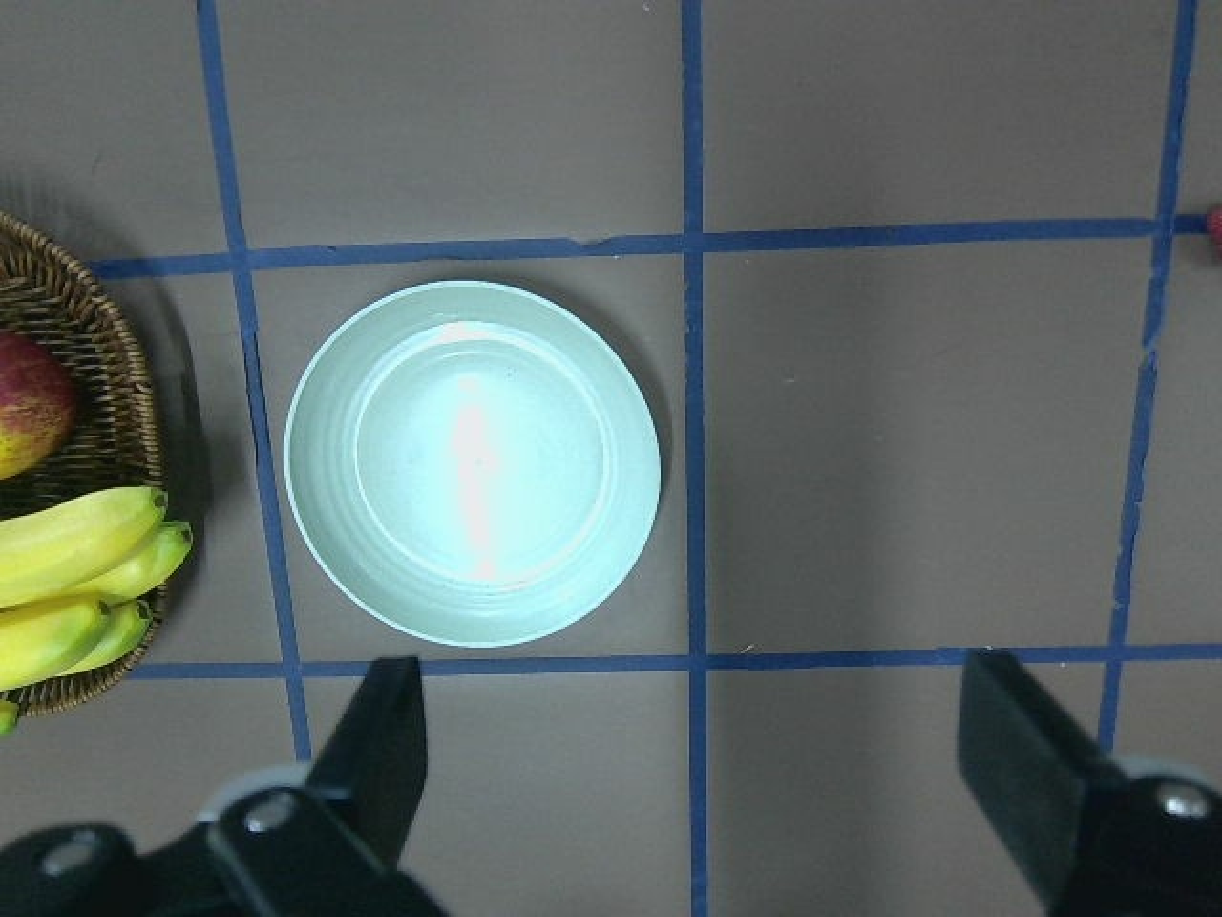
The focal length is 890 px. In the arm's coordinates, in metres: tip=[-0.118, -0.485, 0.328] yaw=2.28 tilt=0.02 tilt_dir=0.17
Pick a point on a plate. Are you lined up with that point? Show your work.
Plate: at (472, 467)
Spot straight below the gripper: (668, 391)
Gap right in the image ≈ -0.107 m
Gap up in the image ≈ -0.039 m
Image right, in the arm's axes = (cos(yaw), sin(yaw)) = (cos(2.28), sin(2.28)) = (-0.651, 0.759)
Image up, in the arm's axes = (-sin(yaw), cos(yaw)) = (-0.759, -0.651)
Move = gap right × image right + gap up × image up = -0.107 × (-0.651, 0.759) + (-0.039) × (-0.759, -0.651) = (0.099, -0.056) m
Goal = tip + move = (-0.118, -0.485) + (0.099, -0.056) = (-0.019, -0.541) m
Distance to move = √(0.099² + (-0.056)²) = 0.114 m
Lined up (within 0.02 m)? 0.114 ≥ 0.02, so no
